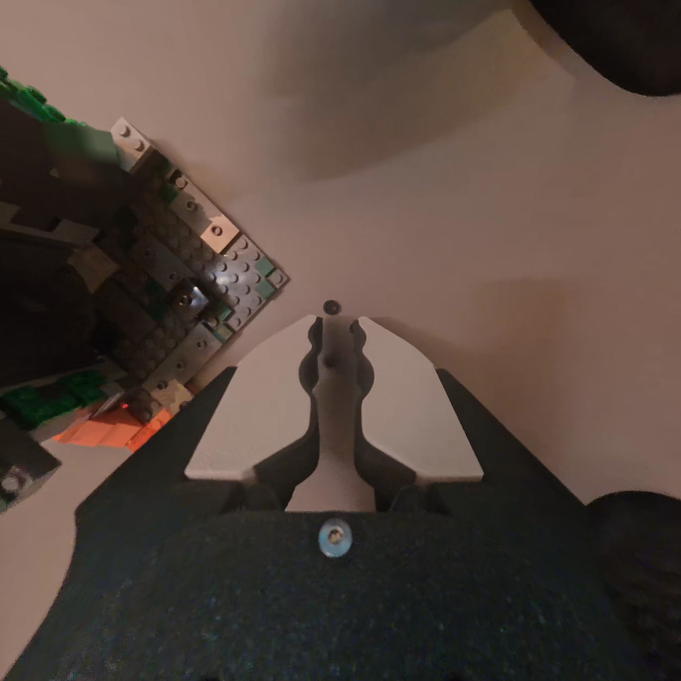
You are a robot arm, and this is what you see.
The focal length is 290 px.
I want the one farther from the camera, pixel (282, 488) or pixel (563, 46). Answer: Pixel (563, 46).
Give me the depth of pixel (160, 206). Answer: ~5.6 inches.
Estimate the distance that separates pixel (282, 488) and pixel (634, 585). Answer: ~8.4 inches.
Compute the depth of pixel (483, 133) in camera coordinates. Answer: ~5.6 inches.
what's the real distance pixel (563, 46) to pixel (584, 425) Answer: ~7.6 inches.
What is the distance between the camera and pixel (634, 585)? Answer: ~6.0 inches.
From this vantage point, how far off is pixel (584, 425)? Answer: ~6.4 inches.
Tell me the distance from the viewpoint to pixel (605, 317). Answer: ~6.0 inches.
